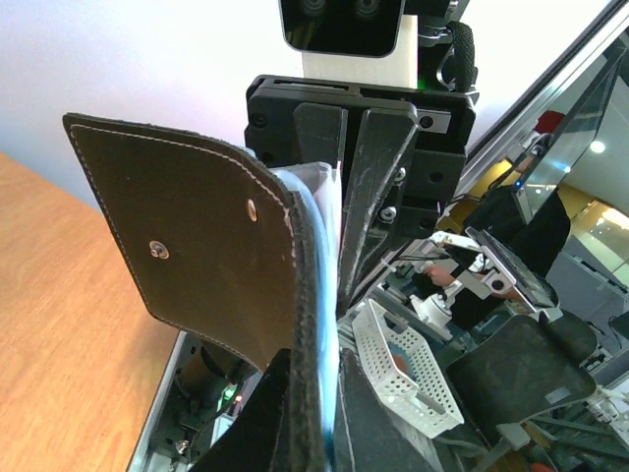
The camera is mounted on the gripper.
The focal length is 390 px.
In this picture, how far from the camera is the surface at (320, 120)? 0.153 meters.
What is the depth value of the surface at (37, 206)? 0.587 meters.
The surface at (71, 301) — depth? 0.496 meters.
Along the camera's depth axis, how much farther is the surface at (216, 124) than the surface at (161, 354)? 0.135 meters.
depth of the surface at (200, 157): 0.113 meters.
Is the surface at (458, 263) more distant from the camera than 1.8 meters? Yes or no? No.
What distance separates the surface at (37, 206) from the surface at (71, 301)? 0.193 meters.
